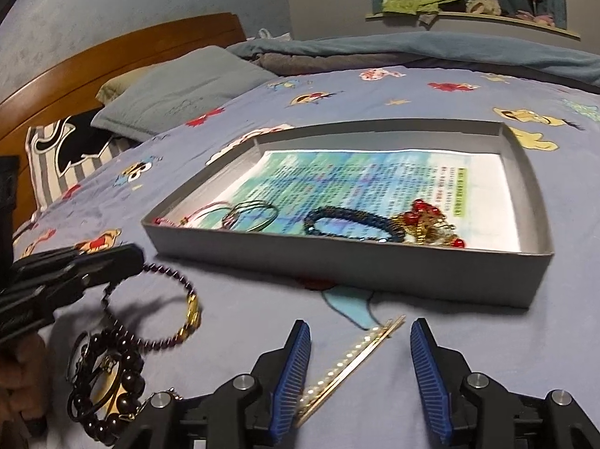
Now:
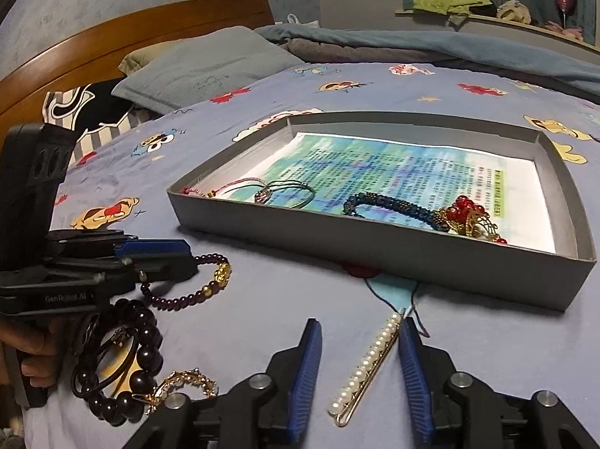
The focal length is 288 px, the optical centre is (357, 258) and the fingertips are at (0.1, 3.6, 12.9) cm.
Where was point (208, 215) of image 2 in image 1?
[179, 243]
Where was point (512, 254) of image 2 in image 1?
[465, 256]
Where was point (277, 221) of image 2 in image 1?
[240, 244]
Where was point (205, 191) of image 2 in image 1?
[177, 218]
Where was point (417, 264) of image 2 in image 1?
[372, 274]
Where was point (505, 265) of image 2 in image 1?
[459, 268]
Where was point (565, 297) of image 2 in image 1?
[526, 294]
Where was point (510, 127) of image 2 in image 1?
[471, 123]
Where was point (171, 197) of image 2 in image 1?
[146, 228]
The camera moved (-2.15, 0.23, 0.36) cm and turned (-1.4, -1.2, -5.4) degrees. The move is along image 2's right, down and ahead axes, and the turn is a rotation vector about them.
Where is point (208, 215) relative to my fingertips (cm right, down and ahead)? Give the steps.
In image 1: (179, 243)
Lens distortion: too large to triangulate
Estimated depth ≈ 18.5 cm
Right of the camera ≈ -10.7 cm
Down from the camera ≈ -3.1 cm
Offset = (right, down, depth) - fingertips = (-10.7, -3.1, 18.5) - (0.1, 3.6, 12.9) = (-10.8, -6.7, 5.6) cm
Would closing now pinch that exact spot? no
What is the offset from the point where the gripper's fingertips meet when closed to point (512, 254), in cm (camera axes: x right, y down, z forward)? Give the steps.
In image 1: (465, 256)
Lens distortion: too large to triangulate
Estimated depth ≈ 11.0 cm
Right of the camera ≈ 6.6 cm
Down from the camera ≈ -0.2 cm
Offset = (right, down, depth) - fingertips = (6.6, -0.2, 11.0) - (0.1, 3.6, 12.9) = (6.5, -3.8, -1.9) cm
Would closing now pinch that exact spot? no
